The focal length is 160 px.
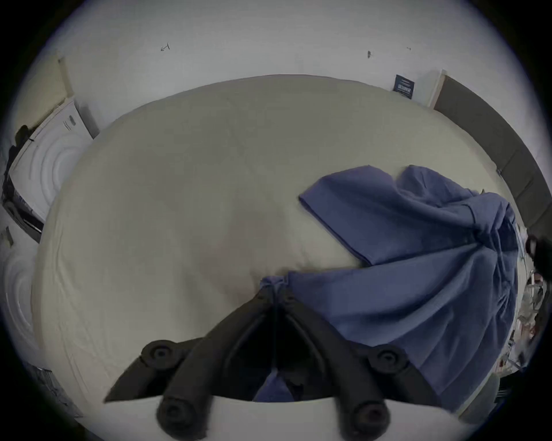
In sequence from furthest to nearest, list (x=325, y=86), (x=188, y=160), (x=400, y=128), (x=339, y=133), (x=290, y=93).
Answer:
(x=325, y=86) → (x=290, y=93) → (x=400, y=128) → (x=339, y=133) → (x=188, y=160)

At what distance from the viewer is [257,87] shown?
374mm

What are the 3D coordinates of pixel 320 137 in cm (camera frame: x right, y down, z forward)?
(6.0, -11.3, 19.7)

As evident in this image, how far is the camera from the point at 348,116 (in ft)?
0.81

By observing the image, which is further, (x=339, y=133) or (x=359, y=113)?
(x=359, y=113)

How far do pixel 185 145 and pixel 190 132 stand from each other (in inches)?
1.86

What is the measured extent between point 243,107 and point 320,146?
0.656 feet

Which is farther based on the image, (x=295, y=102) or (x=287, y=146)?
(x=295, y=102)

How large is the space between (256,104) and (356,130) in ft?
0.67

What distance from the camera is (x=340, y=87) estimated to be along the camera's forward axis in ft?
1.32

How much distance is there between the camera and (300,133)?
204mm

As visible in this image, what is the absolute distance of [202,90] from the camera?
0.45 meters

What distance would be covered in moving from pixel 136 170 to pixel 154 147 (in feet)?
0.19

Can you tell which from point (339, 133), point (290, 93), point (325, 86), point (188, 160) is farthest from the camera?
point (325, 86)

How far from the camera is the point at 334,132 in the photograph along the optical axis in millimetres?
207

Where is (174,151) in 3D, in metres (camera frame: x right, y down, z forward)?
(-0.150, -0.103, 0.196)

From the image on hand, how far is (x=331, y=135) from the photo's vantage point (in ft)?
0.66

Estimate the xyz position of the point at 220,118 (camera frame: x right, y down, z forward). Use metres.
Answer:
(-0.099, -0.183, 0.243)

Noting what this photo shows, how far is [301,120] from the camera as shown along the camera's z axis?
0.23 meters

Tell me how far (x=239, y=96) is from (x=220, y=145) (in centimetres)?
25.0

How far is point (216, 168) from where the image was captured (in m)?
0.17

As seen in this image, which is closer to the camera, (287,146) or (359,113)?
(287,146)

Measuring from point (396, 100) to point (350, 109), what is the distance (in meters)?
0.45
